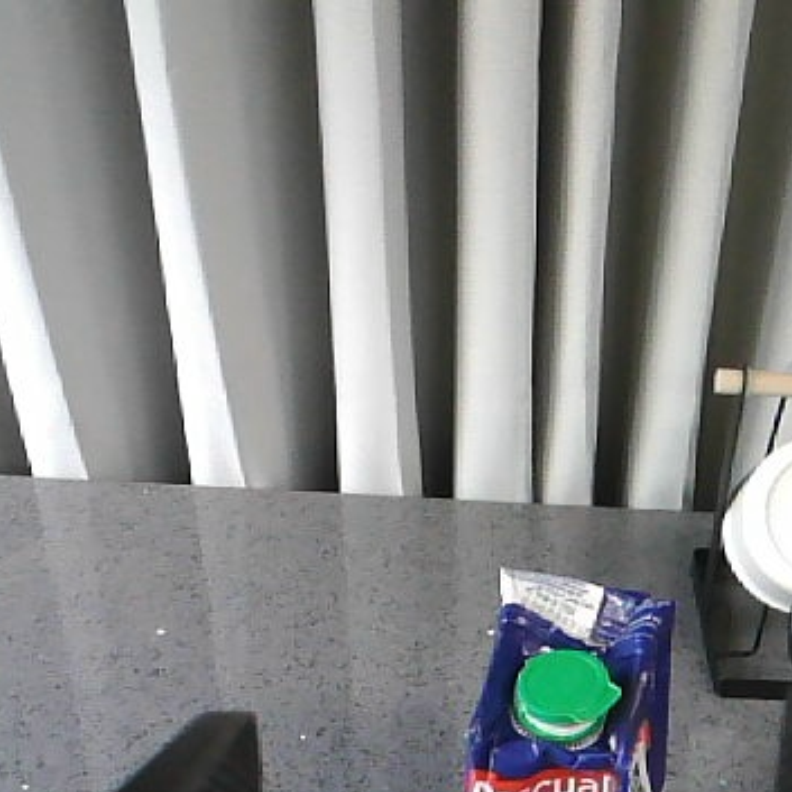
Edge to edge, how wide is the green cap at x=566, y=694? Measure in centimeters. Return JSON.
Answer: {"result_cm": 3.2}
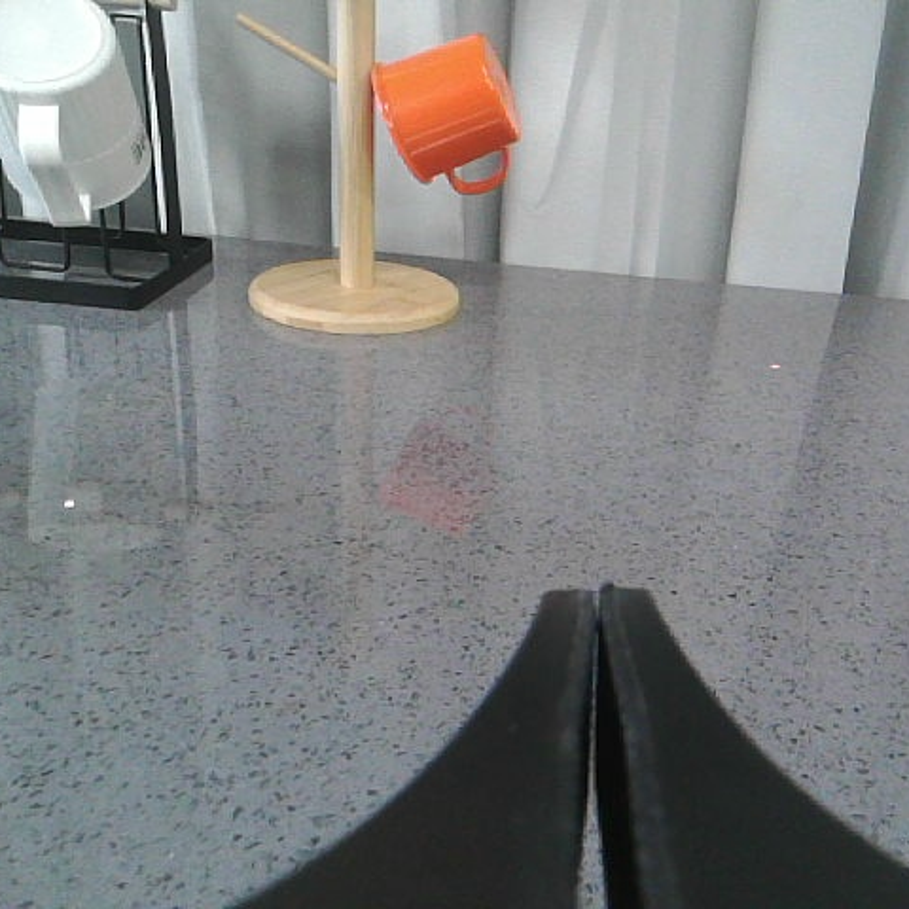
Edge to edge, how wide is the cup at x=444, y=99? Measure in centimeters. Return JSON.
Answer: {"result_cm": 7.2}
